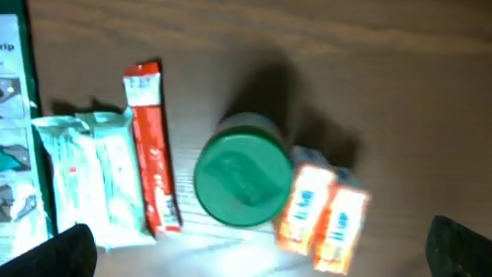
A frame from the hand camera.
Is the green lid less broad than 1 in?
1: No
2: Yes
1
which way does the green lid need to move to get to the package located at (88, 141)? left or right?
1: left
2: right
1
